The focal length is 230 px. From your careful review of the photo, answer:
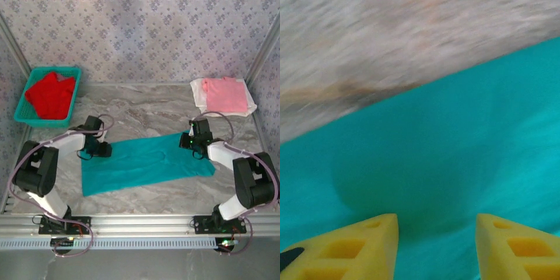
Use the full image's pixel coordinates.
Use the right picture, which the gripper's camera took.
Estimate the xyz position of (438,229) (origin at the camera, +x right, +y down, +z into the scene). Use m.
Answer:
(0.008, 0.040, 0.100)

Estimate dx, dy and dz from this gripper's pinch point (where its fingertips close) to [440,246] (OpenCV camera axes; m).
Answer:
(0.003, 0.013, 0.010)

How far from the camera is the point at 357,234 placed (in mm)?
73

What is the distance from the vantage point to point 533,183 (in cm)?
10.2

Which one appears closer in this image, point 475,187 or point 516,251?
point 516,251

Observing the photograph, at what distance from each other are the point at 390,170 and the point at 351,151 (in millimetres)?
16

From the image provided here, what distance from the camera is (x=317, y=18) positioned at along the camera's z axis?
77mm

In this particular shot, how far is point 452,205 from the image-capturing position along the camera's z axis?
98mm

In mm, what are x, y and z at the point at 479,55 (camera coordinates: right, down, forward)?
(23, -33, 88)

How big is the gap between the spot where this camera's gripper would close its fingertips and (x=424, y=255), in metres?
0.020

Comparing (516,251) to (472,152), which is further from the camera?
(472,152)

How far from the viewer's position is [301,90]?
8.1 cm

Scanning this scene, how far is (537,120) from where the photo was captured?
0.309 ft

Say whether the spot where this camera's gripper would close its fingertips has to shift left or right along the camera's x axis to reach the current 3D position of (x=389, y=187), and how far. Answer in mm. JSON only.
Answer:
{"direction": "left", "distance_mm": 19}

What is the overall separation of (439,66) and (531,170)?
0.201 ft

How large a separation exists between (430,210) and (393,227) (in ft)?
0.066

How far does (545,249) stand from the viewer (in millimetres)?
64

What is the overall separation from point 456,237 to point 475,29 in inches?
3.47

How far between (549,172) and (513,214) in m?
0.026

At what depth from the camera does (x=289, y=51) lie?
7.8 cm

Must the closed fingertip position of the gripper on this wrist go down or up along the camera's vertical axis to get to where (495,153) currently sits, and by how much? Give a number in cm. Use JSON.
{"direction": "up", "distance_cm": 3.0}

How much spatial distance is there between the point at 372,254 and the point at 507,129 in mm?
68

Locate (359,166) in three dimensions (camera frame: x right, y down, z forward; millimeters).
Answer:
(-23, 10, 89)

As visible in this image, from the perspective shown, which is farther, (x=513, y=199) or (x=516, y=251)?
(x=513, y=199)

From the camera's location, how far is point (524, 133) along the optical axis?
0.312ft
